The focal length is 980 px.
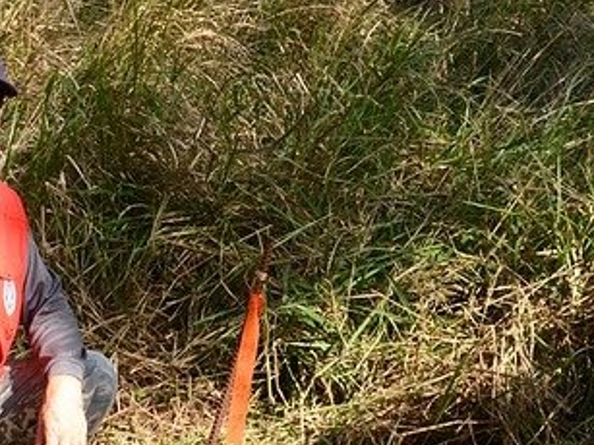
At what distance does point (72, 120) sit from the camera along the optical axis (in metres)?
3.09

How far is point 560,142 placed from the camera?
2.85 meters

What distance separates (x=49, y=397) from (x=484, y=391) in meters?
1.01

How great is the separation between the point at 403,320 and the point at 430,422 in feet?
1.20

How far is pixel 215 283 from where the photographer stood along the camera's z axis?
113 inches

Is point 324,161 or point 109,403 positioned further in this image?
point 324,161

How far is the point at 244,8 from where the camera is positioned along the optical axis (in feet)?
12.0

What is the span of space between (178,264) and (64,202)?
15.7 inches

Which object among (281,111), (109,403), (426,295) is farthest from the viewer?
(281,111)

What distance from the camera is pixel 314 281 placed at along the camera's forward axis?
2.78m

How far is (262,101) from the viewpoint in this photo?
10.6ft

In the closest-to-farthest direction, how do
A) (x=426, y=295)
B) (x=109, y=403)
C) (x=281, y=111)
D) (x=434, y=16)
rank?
(x=109, y=403), (x=426, y=295), (x=281, y=111), (x=434, y=16)

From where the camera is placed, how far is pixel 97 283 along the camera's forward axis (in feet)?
9.49

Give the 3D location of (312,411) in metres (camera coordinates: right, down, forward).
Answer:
(0.04, 0.49, 2.54)

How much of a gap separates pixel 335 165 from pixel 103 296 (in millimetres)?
801

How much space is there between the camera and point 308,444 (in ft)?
8.06

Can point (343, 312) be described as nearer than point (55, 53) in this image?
Yes

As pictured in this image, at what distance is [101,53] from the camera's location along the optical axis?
3245 millimetres

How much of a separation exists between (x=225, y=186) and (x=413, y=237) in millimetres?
588

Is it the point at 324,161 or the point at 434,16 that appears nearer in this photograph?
the point at 324,161

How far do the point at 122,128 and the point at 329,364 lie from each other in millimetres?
1047

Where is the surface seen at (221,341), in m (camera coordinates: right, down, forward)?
(-0.21, 0.34, 2.77)

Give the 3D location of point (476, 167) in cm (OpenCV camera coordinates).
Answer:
(52, -16, 288)
